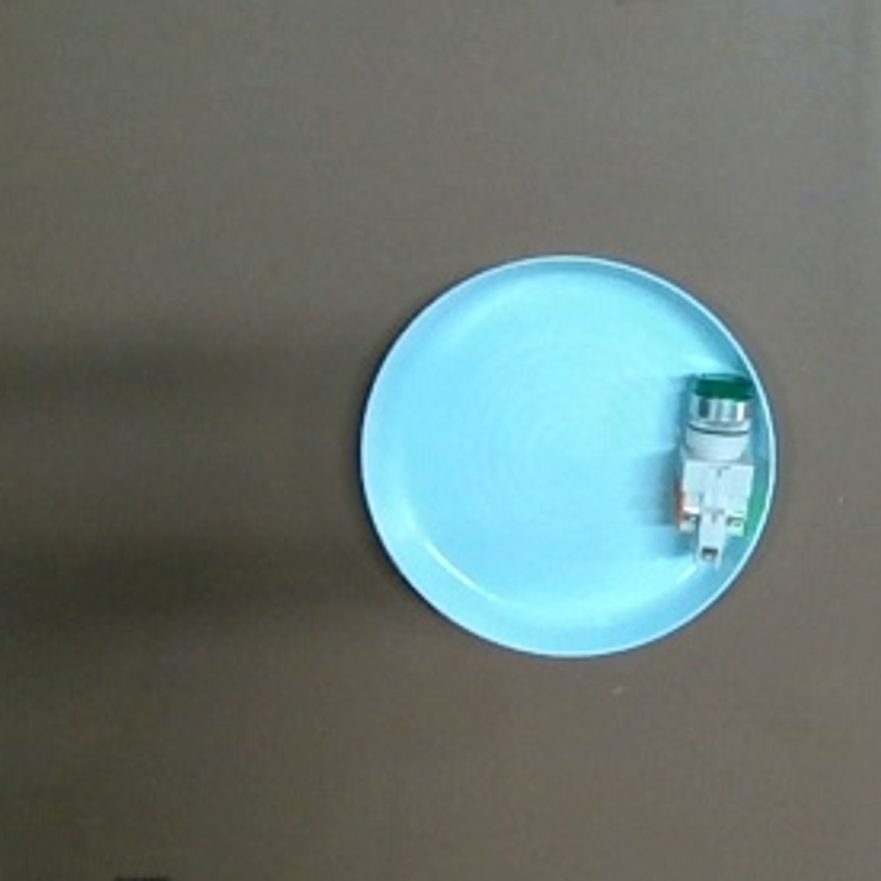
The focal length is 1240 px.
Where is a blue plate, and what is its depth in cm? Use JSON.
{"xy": [521, 435], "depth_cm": 56.6}
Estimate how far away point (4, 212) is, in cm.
54.6
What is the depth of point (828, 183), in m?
0.541
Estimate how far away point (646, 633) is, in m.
0.572
